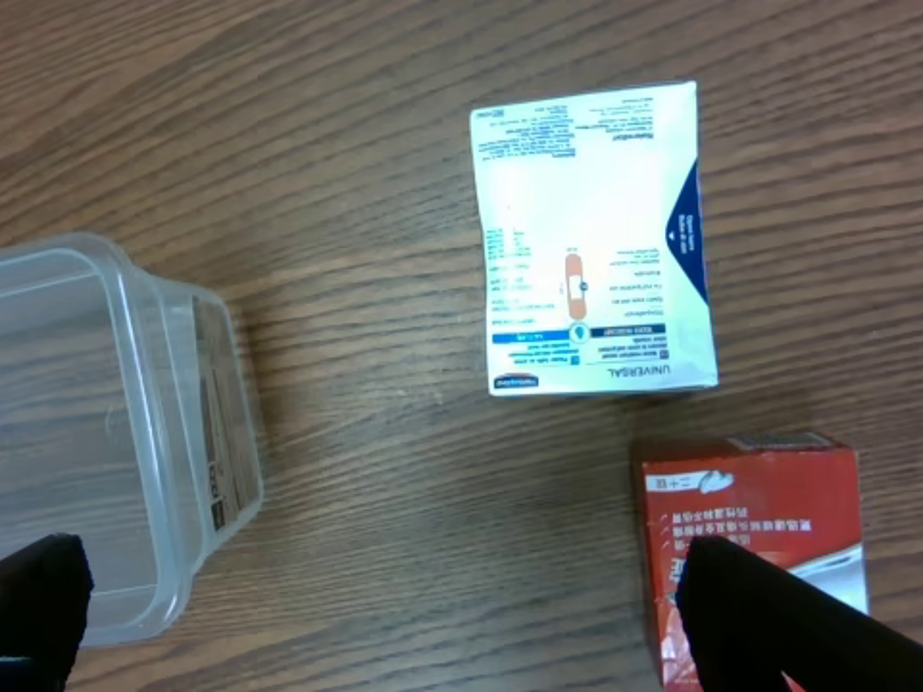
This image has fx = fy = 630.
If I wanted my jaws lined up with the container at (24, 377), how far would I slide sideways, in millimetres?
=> left by 184 millimetres
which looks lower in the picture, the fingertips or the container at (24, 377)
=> the fingertips
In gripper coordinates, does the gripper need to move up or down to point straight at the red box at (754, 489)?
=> down
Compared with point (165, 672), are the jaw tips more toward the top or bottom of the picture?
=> top
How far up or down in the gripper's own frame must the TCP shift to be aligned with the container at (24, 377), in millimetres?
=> down by 79 millimetres
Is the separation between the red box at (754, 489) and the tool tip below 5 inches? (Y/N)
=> N
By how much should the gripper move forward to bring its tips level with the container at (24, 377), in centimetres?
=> ~21.3 centimetres
